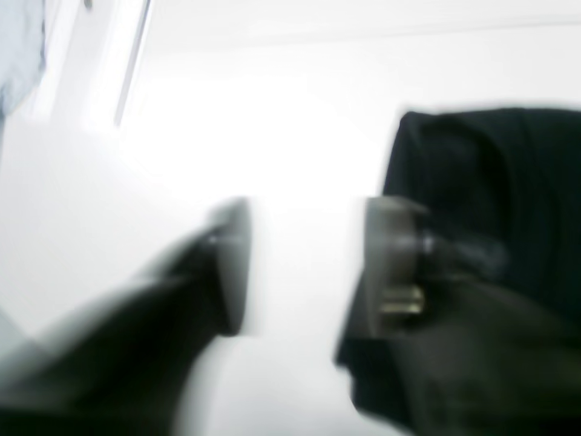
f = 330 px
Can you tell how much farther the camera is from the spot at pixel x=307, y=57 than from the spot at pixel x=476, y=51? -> By about 6.3 centimetres.
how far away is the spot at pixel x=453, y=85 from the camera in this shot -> Approximately 19.1 centimetres.
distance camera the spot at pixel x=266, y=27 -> 26.7 centimetres.
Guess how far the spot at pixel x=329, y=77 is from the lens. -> About 23.7 centimetres.
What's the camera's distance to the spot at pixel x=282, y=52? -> 26.0 centimetres from the camera.
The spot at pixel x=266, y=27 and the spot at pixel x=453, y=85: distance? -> Roughly 15.7 centimetres.
